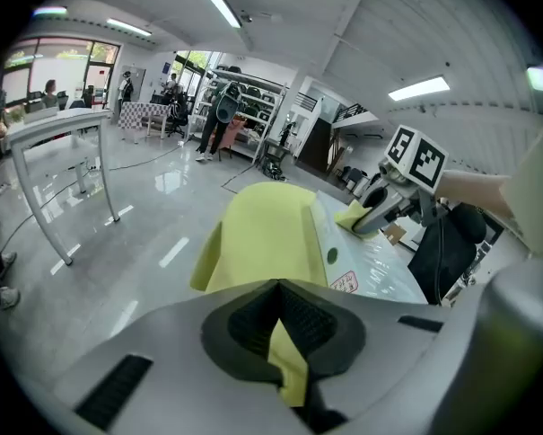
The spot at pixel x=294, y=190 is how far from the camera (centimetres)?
The camera is 48.1 centimetres from the spot at pixel x=294, y=190.
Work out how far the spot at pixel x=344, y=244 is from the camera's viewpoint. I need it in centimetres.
I'd say 19.9 centimetres.
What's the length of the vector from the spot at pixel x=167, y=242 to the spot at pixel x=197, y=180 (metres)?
That's roughly 1.051 metres.
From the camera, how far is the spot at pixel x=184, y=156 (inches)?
Approximately 80.3 inches.
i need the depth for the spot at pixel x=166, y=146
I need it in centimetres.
Around 209.7 centimetres.
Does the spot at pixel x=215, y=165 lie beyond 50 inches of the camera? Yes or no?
yes
